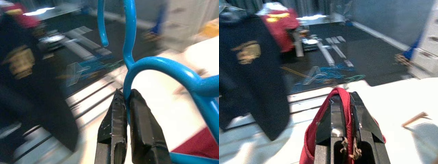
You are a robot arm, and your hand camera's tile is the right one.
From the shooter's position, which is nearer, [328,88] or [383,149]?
[383,149]

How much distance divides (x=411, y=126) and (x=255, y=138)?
3.514 ft

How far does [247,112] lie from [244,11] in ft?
1.678

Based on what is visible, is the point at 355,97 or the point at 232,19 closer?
the point at 355,97

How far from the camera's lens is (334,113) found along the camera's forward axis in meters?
0.072

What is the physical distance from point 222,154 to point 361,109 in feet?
3.766

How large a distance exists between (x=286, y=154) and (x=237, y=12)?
2.692ft

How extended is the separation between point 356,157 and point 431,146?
105.9cm

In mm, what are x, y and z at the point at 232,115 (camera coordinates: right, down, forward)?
(-564, 211, 794)

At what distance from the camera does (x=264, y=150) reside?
0.884 meters

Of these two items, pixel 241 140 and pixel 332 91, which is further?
pixel 241 140

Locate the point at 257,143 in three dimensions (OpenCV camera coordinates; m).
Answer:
(-0.479, 0.432, 0.917)

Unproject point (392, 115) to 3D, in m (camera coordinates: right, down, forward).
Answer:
(0.465, 0.266, 1.006)

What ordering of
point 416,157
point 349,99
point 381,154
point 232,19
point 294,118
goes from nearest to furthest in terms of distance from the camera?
1. point 381,154
2. point 349,99
3. point 232,19
4. point 416,157
5. point 294,118

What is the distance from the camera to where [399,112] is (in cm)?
100.9

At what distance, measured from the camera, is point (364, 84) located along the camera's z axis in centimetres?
142.5

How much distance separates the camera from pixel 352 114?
7.5 cm

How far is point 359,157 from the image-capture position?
0.065 meters

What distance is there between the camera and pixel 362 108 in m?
0.076

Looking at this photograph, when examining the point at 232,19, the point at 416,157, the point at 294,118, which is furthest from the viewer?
the point at 294,118

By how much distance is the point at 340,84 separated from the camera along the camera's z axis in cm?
142.4

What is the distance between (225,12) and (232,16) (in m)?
0.024

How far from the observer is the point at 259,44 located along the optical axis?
65.9cm
